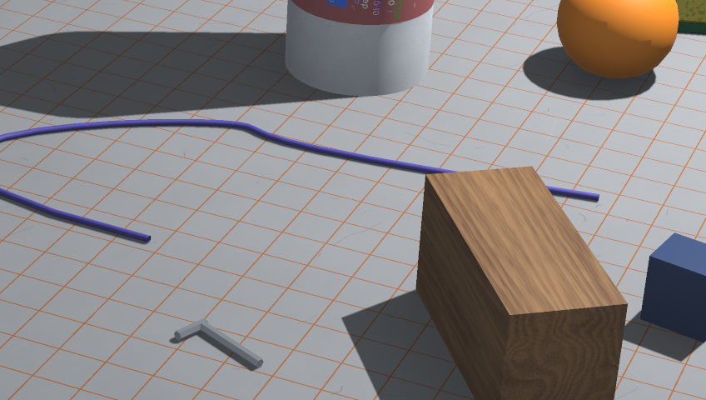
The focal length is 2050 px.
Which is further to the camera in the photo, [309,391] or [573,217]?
[573,217]

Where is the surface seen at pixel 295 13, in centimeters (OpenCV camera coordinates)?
(-3.0, -9.5, 105.2)

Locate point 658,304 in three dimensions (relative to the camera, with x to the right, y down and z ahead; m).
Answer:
(0.130, 0.044, 0.872)

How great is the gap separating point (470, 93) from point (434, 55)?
0.156 feet

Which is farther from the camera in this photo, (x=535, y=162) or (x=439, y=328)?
(x=535, y=162)

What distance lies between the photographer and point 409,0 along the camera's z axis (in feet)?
3.39

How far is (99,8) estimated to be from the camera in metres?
1.13

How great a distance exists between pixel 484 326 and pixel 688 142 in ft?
0.88

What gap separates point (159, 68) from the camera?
1.07 meters

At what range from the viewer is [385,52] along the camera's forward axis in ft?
3.42

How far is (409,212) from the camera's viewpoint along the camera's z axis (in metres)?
0.95

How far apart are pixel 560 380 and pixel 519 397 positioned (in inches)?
0.68

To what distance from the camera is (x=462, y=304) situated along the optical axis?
0.83 metres

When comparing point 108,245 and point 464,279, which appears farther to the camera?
point 108,245

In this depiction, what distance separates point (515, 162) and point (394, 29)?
0.322ft

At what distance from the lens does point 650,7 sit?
3.454 ft

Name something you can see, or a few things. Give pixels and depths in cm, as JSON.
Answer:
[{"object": "block", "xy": [517, 289], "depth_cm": 78.7}]

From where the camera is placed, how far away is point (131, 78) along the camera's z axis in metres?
1.05
